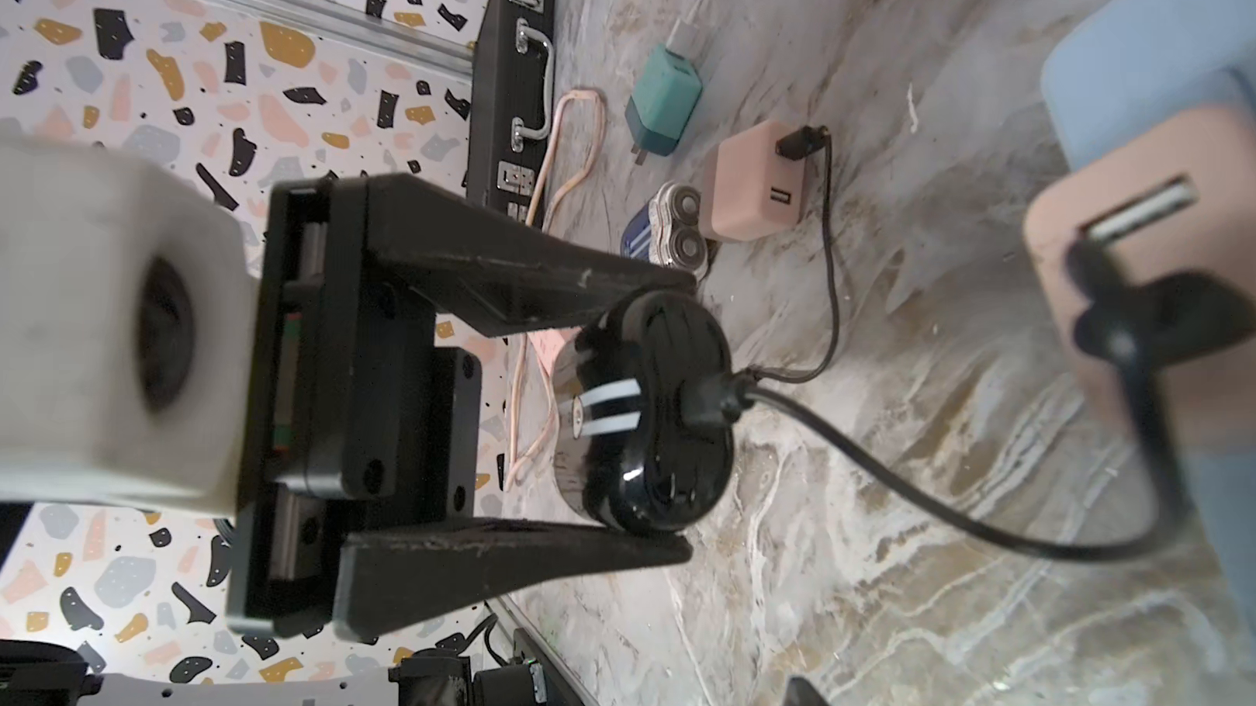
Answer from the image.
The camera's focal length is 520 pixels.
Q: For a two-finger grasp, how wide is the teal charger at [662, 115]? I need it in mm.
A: 41 mm
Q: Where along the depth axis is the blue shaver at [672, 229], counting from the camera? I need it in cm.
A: 28.4 cm
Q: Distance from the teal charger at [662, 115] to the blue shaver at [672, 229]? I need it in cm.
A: 8.3 cm
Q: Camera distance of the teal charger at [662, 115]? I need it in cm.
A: 31.8 cm
